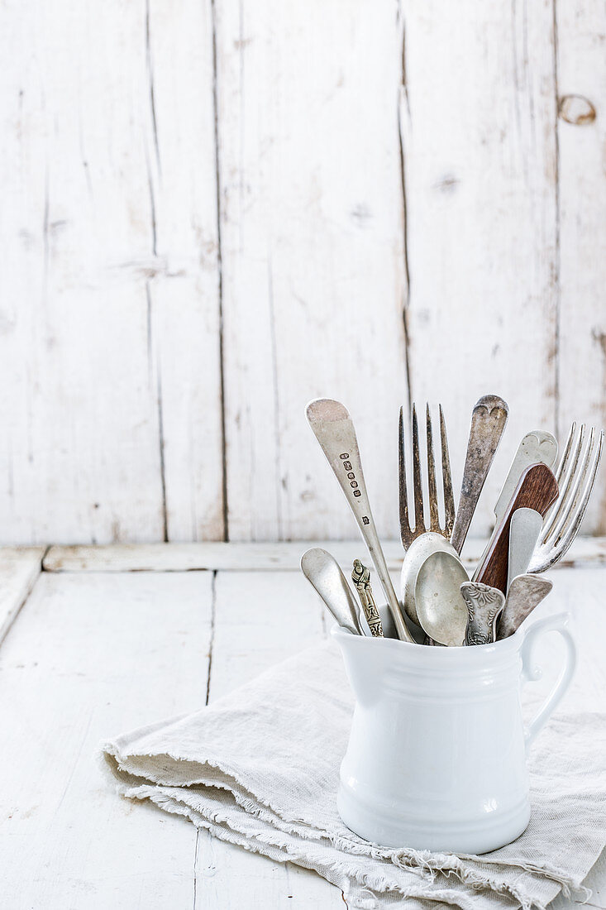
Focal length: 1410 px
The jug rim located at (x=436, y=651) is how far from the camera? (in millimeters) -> 670
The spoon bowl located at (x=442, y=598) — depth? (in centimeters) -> 67.5
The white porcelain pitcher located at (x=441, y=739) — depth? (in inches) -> 26.7
